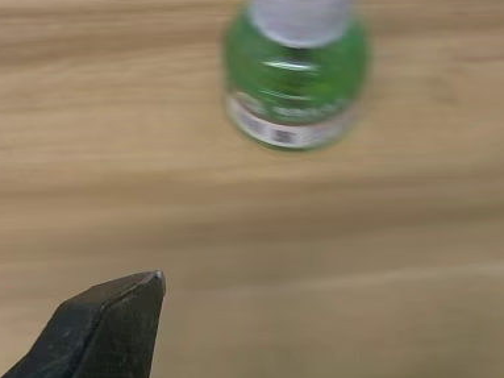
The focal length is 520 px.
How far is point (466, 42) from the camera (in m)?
0.20
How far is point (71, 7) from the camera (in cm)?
19.9
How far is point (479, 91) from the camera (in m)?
0.19
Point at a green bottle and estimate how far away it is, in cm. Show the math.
Pixel: (295, 42)
Edge pixels: (225, 40), (366, 40)
Size in the image = 366 − 225 = 141 px
Real size ≈ 4.1 cm
Distance = focal length × real size / size in the image = 520 × 4.1 / 141 = 15.1 cm
